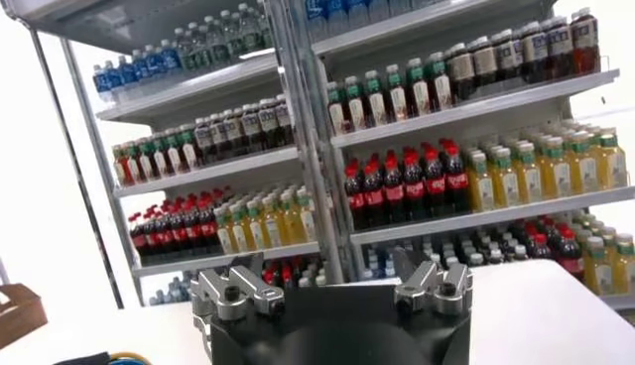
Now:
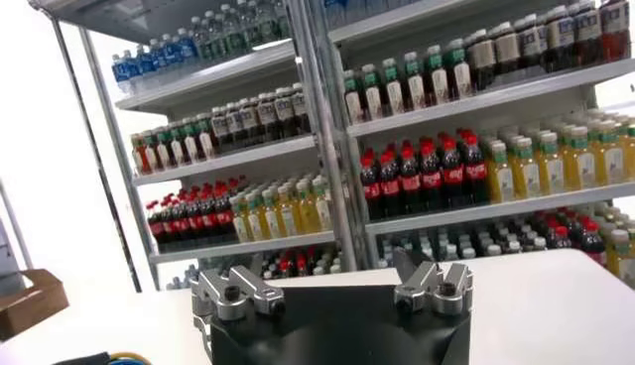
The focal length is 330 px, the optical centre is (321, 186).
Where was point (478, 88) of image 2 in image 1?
[458, 100]
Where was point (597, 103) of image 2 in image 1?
[572, 114]
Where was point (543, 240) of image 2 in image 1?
[523, 248]
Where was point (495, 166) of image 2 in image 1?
[476, 175]
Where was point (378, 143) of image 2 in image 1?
[362, 153]
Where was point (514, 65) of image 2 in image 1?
[492, 78]
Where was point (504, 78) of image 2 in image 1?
[483, 90]
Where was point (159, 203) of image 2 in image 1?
[141, 215]
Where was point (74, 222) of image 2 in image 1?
[54, 235]
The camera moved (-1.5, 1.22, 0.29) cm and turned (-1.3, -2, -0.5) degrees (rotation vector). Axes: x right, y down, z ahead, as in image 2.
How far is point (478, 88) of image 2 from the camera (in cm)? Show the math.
In image 1: (458, 100)
Lens distortion: small
With the camera's turn undone = (458, 100) rotated by (1.3, 2, 0.5) degrees = (473, 92)
Parallax in x = 473 - 478 = -5 px, too small to triangulate
Depth ~ 107.7 cm
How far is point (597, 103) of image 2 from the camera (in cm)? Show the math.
In image 1: (572, 114)
Lens distortion: small
With the camera's turn undone = (572, 114) rotated by (1.3, 2, 0.5) degrees = (593, 106)
Parallax in x = 593 - 597 = -4 px, too small to triangulate
Depth ~ 124.3 cm
